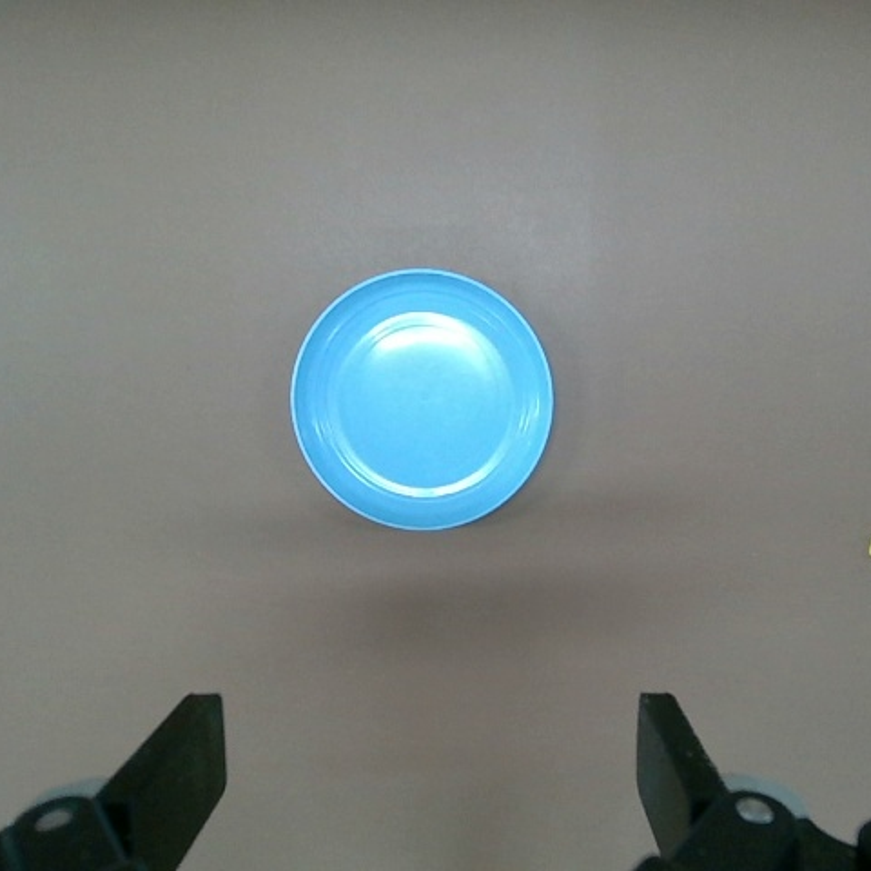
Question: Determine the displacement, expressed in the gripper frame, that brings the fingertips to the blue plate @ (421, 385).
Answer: Move the gripper 3.3 cm to the left, 7.3 cm up and 39.0 cm forward.

